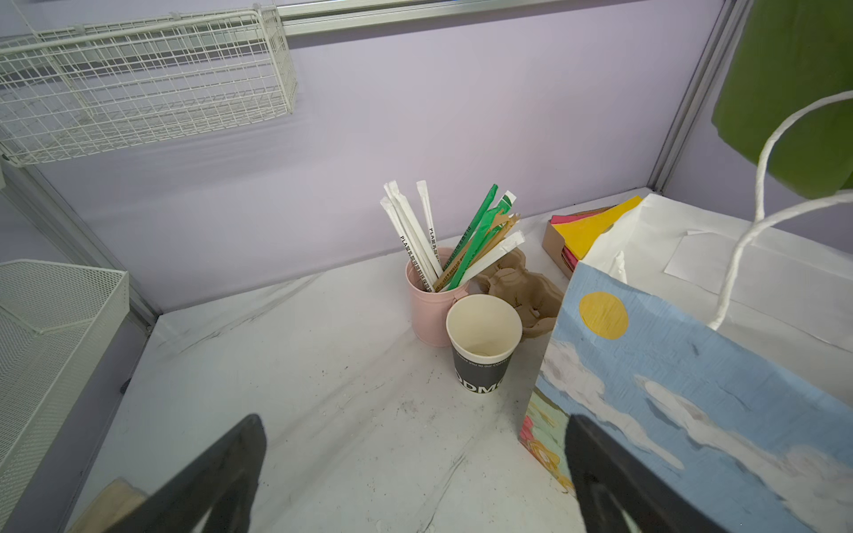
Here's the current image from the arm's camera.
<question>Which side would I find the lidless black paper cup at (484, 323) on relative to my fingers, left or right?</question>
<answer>Right.</answer>
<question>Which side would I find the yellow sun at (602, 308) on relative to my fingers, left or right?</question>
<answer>Right.</answer>
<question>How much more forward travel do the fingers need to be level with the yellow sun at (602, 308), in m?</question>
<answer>0.096 meters.</answer>
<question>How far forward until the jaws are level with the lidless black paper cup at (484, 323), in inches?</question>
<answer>10.4 inches.</answer>
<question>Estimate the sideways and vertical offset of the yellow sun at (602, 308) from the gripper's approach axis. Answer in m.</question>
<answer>0.120 meters to the right, then 0.023 meters down.</answer>
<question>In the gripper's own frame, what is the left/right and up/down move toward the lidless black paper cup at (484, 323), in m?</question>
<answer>0.093 meters to the right, then 0.162 meters down.</answer>
